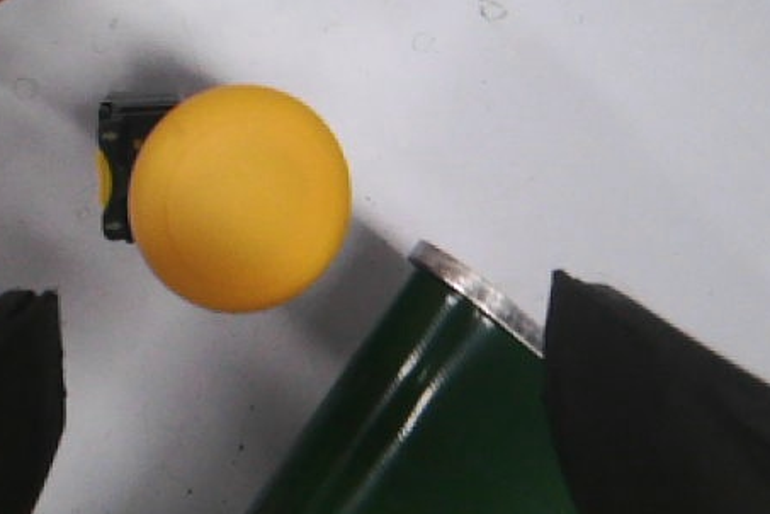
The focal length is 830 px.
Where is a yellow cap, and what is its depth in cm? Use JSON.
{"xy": [240, 191], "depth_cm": 14.1}
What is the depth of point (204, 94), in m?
0.142
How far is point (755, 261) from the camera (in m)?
0.277
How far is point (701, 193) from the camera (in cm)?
26.7
